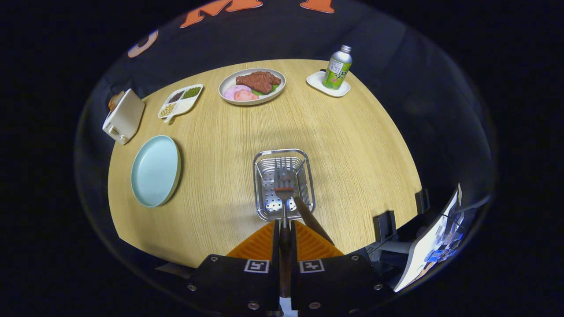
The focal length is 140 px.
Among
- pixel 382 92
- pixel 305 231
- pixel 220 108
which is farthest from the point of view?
pixel 382 92

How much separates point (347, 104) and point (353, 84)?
0.481ft

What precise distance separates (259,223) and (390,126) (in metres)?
0.48

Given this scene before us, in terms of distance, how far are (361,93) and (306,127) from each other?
28.9cm

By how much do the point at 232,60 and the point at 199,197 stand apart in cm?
63.5

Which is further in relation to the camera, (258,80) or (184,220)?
(258,80)

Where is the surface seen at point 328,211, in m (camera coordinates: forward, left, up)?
(0.277, -0.089, -0.113)

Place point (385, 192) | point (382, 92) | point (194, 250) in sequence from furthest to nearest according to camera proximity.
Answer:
point (382, 92), point (385, 192), point (194, 250)

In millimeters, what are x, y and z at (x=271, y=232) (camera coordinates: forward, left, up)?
(118, 14, -71)

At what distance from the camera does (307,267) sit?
6.1cm

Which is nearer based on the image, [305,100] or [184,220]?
[184,220]

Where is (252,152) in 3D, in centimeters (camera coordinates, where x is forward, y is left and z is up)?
(30.6, 7.2, 2.8)

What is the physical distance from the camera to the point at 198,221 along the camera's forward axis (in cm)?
25.0

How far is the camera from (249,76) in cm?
36.3

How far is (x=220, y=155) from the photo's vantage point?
0.986 ft

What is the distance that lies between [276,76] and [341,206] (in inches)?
17.91

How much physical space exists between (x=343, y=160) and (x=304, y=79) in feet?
1.10

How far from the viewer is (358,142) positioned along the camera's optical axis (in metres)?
0.33

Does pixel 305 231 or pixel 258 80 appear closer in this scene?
pixel 305 231

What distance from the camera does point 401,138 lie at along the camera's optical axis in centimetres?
34.5

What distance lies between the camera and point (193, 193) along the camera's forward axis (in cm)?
26.8

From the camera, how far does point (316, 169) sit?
303mm

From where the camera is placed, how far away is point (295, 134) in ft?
1.07
